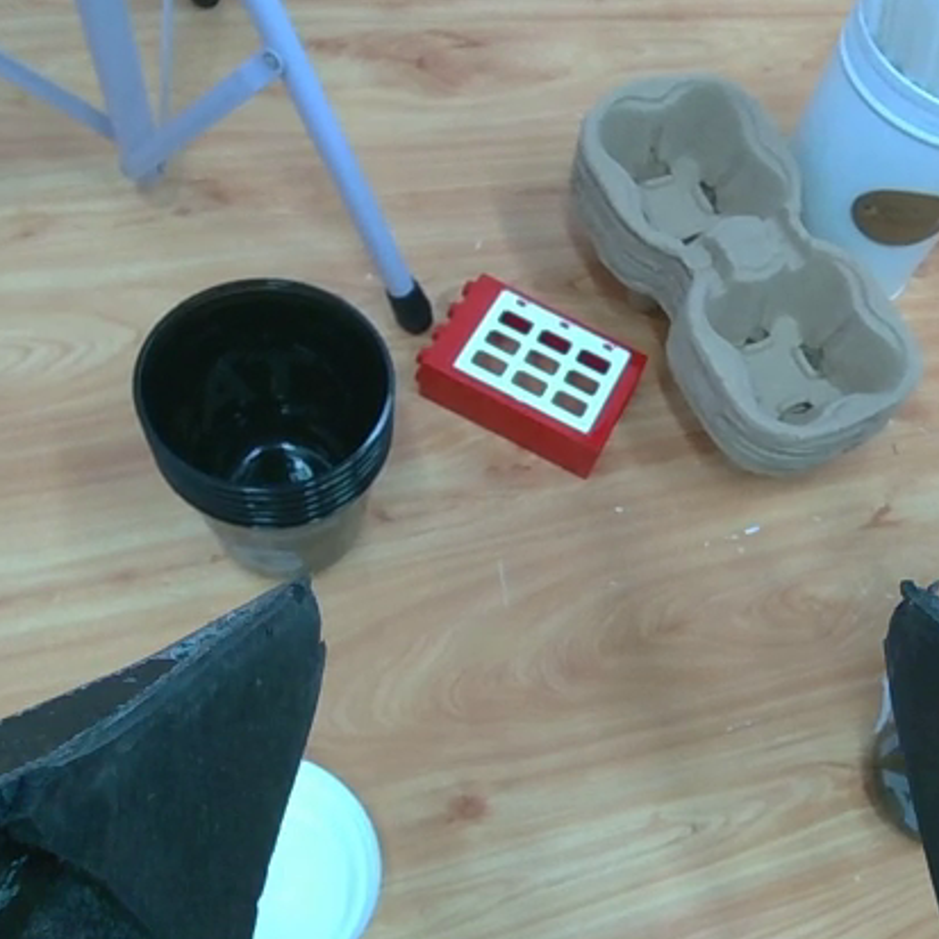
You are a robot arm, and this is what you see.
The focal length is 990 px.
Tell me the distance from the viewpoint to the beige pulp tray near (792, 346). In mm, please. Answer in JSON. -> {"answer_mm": 514}
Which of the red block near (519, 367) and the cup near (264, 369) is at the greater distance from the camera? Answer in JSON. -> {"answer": "red block"}
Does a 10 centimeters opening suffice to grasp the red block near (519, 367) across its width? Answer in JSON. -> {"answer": true}
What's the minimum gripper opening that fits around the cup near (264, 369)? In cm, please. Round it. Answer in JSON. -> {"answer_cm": 9}
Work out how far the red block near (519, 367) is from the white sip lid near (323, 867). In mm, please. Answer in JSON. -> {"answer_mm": 241}
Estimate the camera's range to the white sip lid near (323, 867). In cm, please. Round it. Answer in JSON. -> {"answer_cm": 36}
